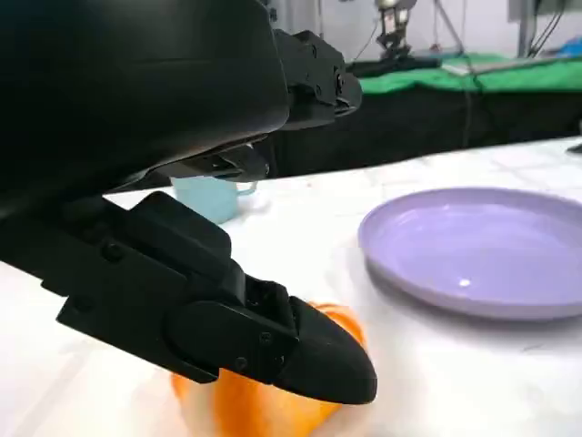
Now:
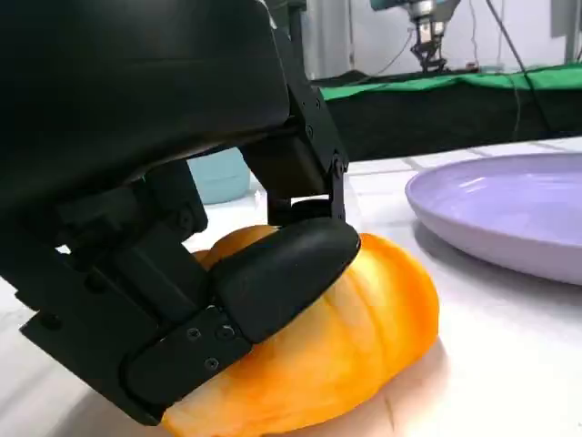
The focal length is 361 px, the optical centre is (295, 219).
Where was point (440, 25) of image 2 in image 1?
[404, 13]
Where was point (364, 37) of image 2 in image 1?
[332, 17]
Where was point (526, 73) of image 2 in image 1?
[476, 75]
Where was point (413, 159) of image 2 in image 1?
[373, 172]
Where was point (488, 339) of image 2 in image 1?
[396, 351]
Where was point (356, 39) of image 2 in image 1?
[325, 18]
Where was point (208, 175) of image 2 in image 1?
[202, 206]
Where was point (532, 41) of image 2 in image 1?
[492, 22]
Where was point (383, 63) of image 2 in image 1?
[352, 42]
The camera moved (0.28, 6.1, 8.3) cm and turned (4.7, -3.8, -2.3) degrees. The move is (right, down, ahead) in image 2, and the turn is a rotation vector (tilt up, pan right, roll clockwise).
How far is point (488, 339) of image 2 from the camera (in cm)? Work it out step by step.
Match in image 1: (396, 351)
Lens distortion: small
Without the rotation = (396, 351) rotated by (-4.7, 3.8, 2.3) degrees = (420, 394)
Shift in x = 420 - 488 = -68 px
Pixels from centre = 420 - 295 = 125 px
Depth = (focal length · move right - pixels from centre · move ahead) / shift = (361 · 0.28 - 125 · 8.3) / (-68) = (101.08 - 1037.5) / (-68) = -936.42 / (-68) = 13.8 cm
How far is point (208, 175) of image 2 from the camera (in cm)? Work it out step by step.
Match in image 1: (202, 206)
Lens distortion: small
Without the rotation = (202, 206) rotated by (-4.7, 3.8, 2.3) degrees = (227, 232)
Shift in y = 232 - 175 = 57 px
Pixels from centre = 232 - 219 = 13 px
Depth = (focal length · move down - pixels from centre · move ahead) / shift = (361 · 6.1 - 13 · 8.3) / 57 = (2202.1 - 107.9) / 57 = 2094.2 / 57 = 36.7 cm
